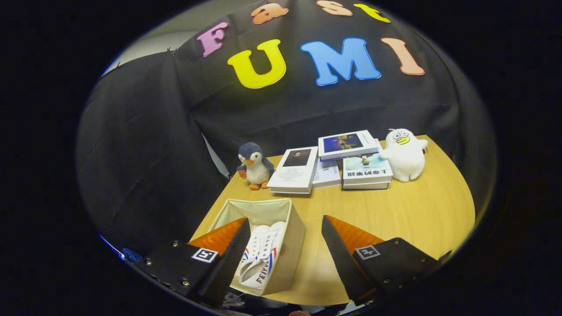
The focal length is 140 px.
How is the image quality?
Fairly clear, with fisheye distortion and dark edges

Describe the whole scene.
A wooden table stands in front of a black cloth backdrop decorated with large colourful letters. On it are some books, a penguin plush, a white plush toy and a beige bin with white items inside. Two orange and black gripper fingers extend in from the bottom of the view.

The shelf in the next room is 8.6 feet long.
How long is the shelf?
8.6 feet

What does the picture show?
A two-fingered gripper reaches over a wooden table holding books, plush toys and an open beige bin.

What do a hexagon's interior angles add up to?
They add up to 720 degrees.

From where the camera sits, does the storage box at (287, 245) lie nearer than the books at (326, 164)? Return a boolean.
true

